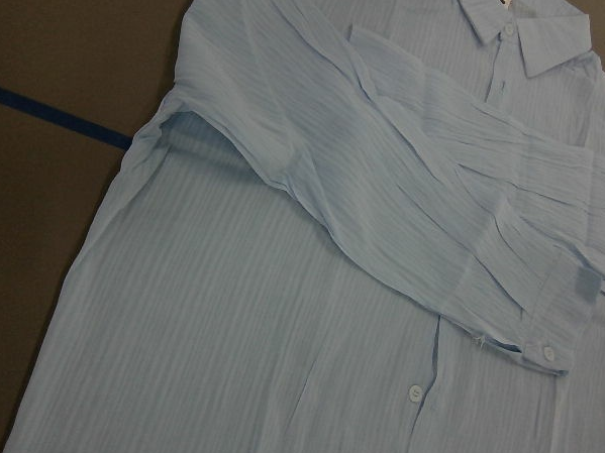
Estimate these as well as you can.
Input: Is pixel x=312, y=45 further away from the camera than pixel x=102, y=105?
A: Yes
B: No
Output: A: Yes
Input: Is pixel x=76, y=267 further away from the camera than pixel x=305, y=110?
A: Yes
B: No
Output: B: No
Input: Is pixel x=34, y=214 further away from the camera than pixel x=419, y=102?
A: Yes
B: No
Output: B: No
